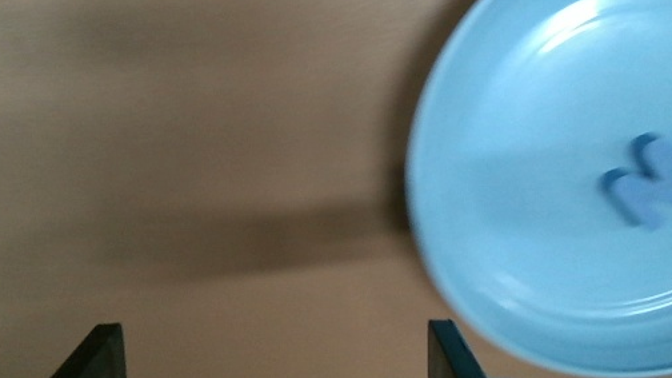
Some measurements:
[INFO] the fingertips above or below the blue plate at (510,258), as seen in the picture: Below.
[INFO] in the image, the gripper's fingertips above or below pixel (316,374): Above.
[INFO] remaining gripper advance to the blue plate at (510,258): 2.5 in.
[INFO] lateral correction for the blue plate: Right.
